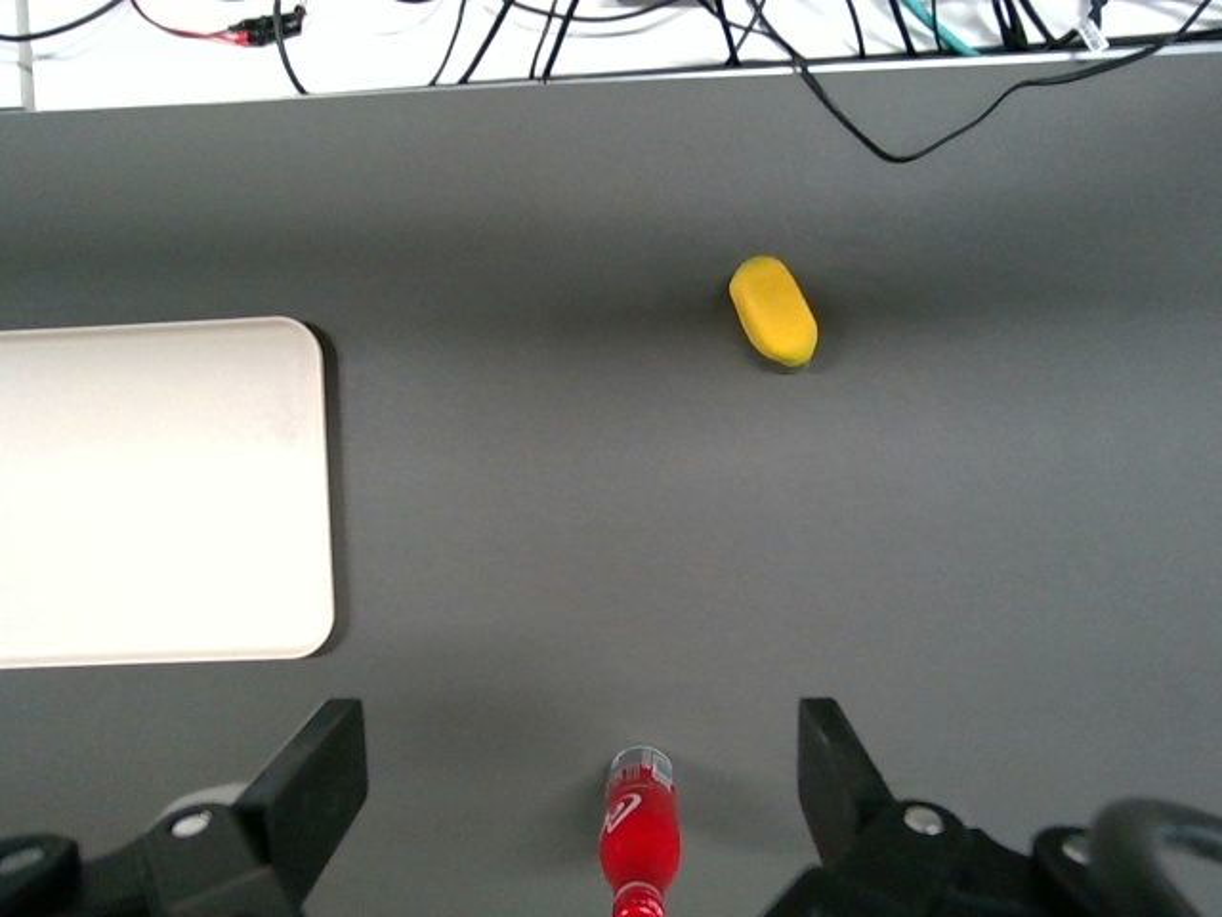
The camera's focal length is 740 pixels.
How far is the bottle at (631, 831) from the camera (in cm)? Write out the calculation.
True span ~ 4.9 cm
Edge pixels: (602, 831), (678, 831)
Span in pixels = 678 - 602 = 76 px
Distance = focal length * true span / span in pixels = 740 * 4.9 / 76 = 47.7 cm
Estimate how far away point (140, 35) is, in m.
0.587
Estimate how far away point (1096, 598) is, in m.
0.563
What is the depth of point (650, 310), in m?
0.572
